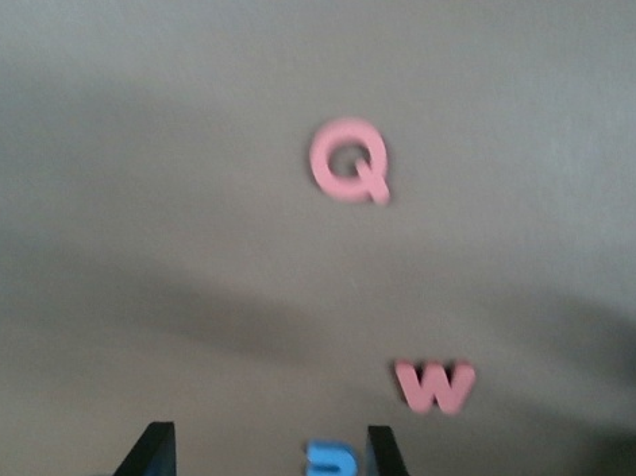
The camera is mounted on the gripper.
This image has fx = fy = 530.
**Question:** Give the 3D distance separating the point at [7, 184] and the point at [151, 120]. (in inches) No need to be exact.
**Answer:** Approx. 3 in.

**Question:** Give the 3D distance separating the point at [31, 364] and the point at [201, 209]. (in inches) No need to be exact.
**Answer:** Approx. 5 in.

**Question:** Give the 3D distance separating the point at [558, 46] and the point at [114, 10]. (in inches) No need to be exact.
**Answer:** Approx. 7 in.

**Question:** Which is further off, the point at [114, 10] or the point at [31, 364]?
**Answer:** The point at [31, 364].

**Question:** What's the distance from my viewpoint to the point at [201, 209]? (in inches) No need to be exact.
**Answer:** Approx. 9 in.

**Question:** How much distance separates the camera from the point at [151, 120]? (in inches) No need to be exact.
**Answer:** Approx. 9 in.

